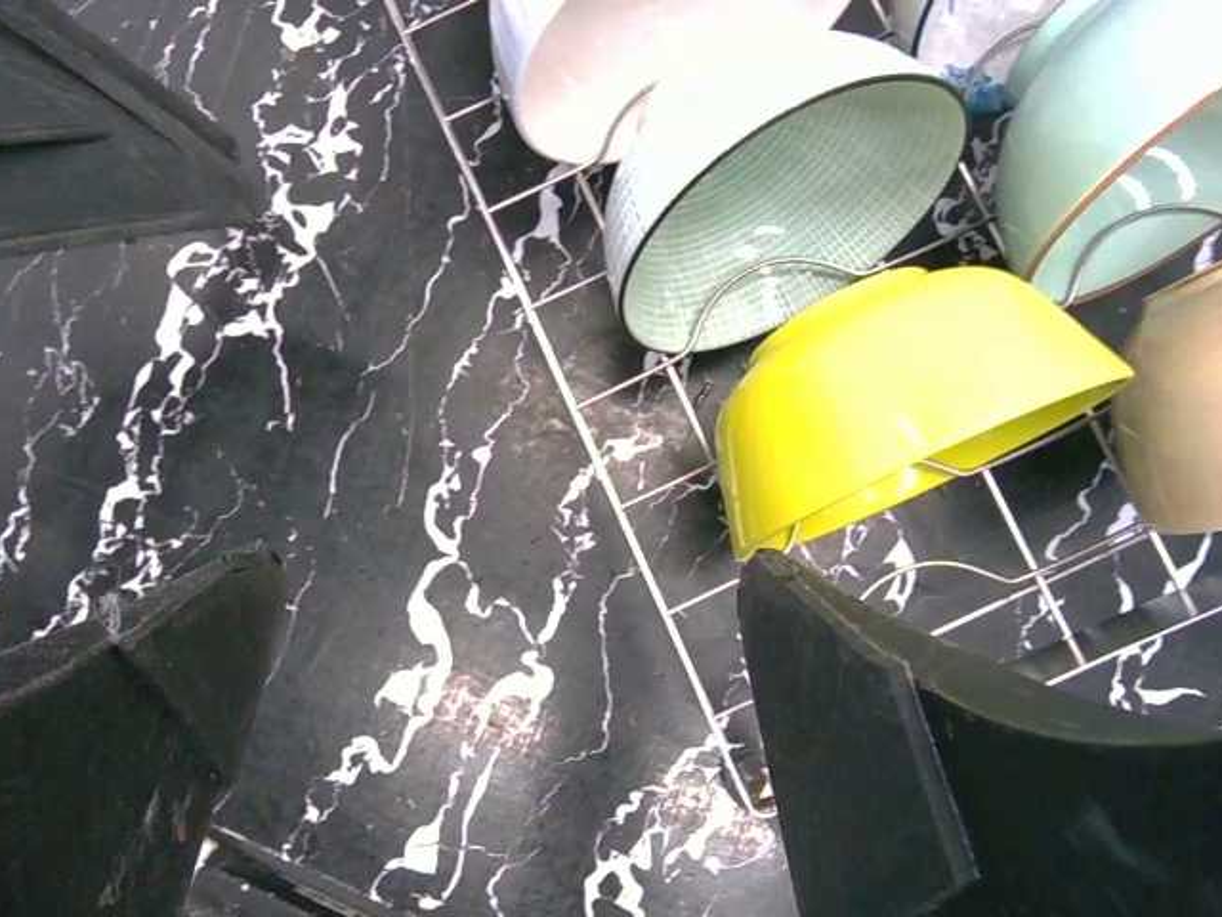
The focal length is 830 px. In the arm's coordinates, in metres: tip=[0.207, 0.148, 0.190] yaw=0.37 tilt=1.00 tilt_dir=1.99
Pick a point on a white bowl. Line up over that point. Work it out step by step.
White bowl: pixel (791, 163)
Spot straight below the gripper: (561, 568)
Error right in the picture ≈ 0.081 m
Error up in the picture ≈ 0.131 m
Picture right, in the arm's axes = (cos(yaw), sin(yaw)) = (cos(0.37), sin(0.37)) = (0.932, 0.362)
Picture up, in the arm's axes = (-sin(yaw), cos(yaw)) = (-0.362, 0.932)
Move = error right × picture right + error up × picture up = 0.081 × (0.932, 0.362) + 0.131 × (-0.362, 0.932) = (0.028, 0.151) m
Goal = tip + move = (0.207, 0.148) + (0.028, 0.151) = (0.235, 0.299) m
Distance to move = √(0.028² + 0.151²) = 0.154 m
Lined up already (within 0.02 m)? 0.154 ≥ 0.02, so no
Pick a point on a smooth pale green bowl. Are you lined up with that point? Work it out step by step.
Smooth pale green bowl: pixel (1184, 104)
Spot straight below the gripper: (561, 568)
Error right in the picture ≈ 0.155 m
Error up in the picture ≈ 0.105 m
Picture right, in the arm's axes = (cos(yaw), sin(yaw)) = (cos(0.37), sin(0.37)) = (0.932, 0.362)
Picture up, in the arm's axes = (-sin(yaw), cos(yaw)) = (-0.362, 0.932)
Move = error right × picture right + error up × picture up = 0.155 × (0.932, 0.362) + 0.105 × (-0.362, 0.932) = (0.106, 0.154) m
Goal = tip + move = (0.207, 0.148) + (0.106, 0.154) = (0.313, 0.302) m
Distance to move = √(0.106² + 0.154²) = 0.187 m
Lined up (within 0.02 m)? 0.187 ≥ 0.02, so no
